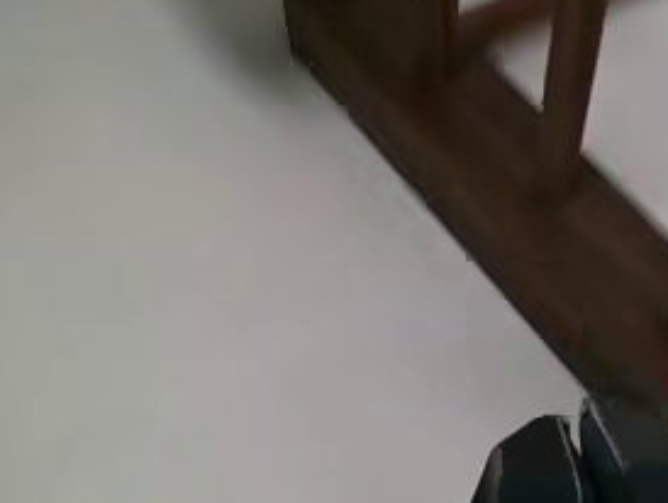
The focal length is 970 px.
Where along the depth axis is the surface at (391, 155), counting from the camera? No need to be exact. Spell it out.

twenty-one centimetres

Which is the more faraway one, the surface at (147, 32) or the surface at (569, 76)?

the surface at (147, 32)

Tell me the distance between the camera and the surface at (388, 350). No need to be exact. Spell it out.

nineteen centimetres

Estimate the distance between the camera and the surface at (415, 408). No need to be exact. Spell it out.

eighteen centimetres

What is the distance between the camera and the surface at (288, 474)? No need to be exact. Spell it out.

seventeen centimetres

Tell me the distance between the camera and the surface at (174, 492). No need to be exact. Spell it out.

seventeen centimetres

